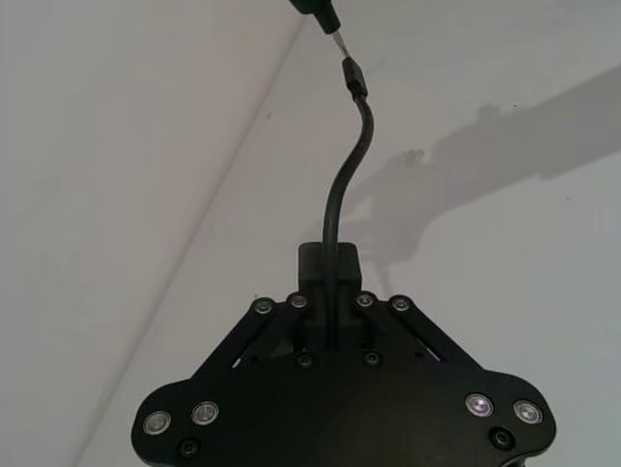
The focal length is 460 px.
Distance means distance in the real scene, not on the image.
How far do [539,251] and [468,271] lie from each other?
0.042 metres

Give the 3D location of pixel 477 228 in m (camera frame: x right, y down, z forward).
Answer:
(0.106, -0.003, 0.293)

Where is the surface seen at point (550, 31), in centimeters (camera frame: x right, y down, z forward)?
(18.3, -15.5, 34.3)

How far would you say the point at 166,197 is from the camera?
1.365ft

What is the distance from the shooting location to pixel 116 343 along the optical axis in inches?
15.50

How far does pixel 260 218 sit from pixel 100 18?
199mm

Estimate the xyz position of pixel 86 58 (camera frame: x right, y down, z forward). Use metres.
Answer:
(-0.167, -0.130, 0.338)

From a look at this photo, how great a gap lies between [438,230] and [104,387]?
30.0 centimetres

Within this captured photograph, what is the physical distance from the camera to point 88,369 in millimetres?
377

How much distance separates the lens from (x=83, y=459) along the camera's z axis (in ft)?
1.238

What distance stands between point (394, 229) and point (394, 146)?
7.7cm

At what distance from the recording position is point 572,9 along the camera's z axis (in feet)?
1.121

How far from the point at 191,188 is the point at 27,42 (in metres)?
0.175

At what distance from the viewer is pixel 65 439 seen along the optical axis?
0.369 metres

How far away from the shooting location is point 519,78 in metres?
0.335

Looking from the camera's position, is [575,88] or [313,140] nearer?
[575,88]

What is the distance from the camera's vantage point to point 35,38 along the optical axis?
1.013 ft

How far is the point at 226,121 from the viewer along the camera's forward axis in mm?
461

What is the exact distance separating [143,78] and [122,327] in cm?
21.1

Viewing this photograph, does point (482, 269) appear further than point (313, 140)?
No
